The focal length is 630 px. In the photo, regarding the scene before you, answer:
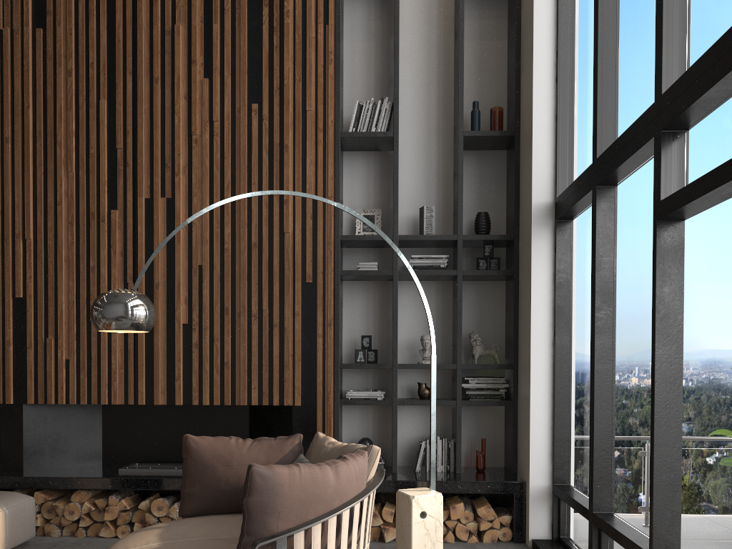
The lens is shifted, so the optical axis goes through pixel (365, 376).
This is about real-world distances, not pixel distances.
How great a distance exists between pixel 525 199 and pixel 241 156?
2191mm

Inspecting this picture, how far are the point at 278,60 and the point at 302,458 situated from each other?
10.3 ft

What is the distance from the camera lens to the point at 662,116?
9.02 feet

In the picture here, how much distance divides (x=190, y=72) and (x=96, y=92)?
0.76 metres

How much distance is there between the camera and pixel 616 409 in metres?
3.57

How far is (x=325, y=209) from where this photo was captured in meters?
4.83

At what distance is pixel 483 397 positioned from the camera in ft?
16.6

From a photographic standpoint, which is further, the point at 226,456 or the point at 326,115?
the point at 326,115

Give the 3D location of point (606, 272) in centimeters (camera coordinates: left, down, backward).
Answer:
(-139, -60, -362)

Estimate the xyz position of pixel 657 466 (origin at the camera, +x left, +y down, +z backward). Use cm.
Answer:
(-131, 41, -282)

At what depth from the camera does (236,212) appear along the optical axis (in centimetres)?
485

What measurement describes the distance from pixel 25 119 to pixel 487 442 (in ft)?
14.8

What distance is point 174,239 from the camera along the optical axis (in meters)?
4.88

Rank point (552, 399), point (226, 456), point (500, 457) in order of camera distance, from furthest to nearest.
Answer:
point (500, 457) > point (552, 399) > point (226, 456)

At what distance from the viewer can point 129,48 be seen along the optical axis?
4.83 m

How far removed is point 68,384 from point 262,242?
1899 millimetres

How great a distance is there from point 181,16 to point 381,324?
9.35ft

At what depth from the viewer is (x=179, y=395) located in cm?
486

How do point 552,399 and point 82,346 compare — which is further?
point 82,346

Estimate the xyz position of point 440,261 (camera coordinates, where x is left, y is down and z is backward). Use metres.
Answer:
(-0.60, -0.92, -5.01)

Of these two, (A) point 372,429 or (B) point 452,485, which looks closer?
(B) point 452,485

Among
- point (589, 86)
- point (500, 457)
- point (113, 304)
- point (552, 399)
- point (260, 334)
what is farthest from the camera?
point (500, 457)

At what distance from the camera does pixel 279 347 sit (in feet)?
15.9
